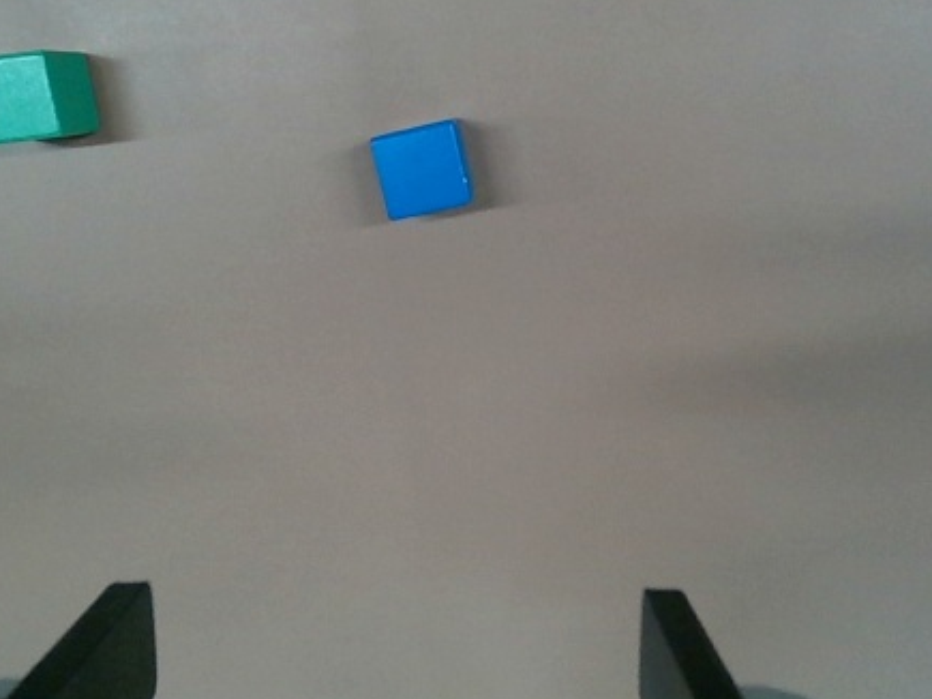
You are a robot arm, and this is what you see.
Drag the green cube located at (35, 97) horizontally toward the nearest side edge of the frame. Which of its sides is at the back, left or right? right
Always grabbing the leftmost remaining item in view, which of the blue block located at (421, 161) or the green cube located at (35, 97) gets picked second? the blue block
